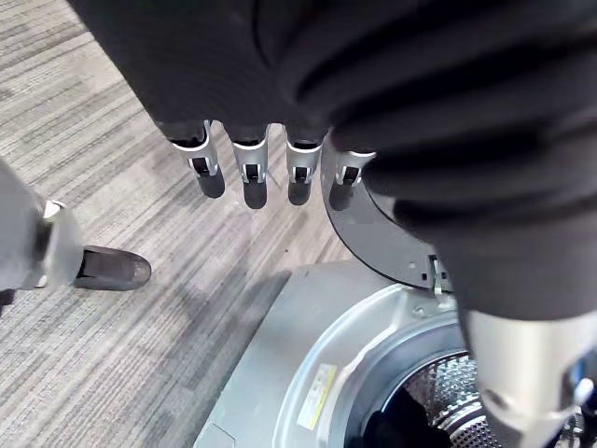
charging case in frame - N.
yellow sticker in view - Y.
